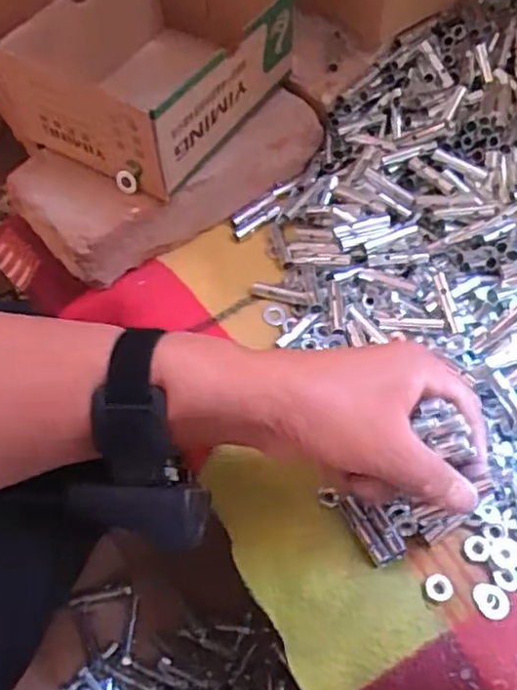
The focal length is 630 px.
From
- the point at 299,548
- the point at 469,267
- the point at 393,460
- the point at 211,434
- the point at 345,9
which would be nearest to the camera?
the point at 393,460

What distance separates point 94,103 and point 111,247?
0.308 ft

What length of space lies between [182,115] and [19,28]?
132mm

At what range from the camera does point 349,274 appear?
0.464 metres

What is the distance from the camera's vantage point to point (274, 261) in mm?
491

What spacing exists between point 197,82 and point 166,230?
10.8 centimetres

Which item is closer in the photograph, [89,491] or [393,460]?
[393,460]

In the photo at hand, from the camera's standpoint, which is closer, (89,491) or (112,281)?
(89,491)

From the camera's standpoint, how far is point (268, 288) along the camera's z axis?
1.509ft

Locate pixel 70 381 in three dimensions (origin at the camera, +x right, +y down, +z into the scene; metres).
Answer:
(-0.090, 0.018, 0.308)

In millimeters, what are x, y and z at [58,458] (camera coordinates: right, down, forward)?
(-101, 58, 324)

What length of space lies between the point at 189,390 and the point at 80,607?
0.373 m

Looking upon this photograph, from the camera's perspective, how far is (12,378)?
31.0 centimetres

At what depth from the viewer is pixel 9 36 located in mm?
432

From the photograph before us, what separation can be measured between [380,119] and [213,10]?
0.538 ft

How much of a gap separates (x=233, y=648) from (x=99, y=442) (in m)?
0.324

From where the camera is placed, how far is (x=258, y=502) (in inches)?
15.30

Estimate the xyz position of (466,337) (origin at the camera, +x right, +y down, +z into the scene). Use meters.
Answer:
(0.135, -0.005, 0.404)

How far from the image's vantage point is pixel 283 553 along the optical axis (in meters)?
0.369

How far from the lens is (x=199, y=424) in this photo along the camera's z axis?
30.8 cm

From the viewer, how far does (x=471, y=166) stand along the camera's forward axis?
0.485 meters

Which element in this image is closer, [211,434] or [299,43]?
[211,434]

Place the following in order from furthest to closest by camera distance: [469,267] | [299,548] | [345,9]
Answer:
[345,9] > [469,267] > [299,548]
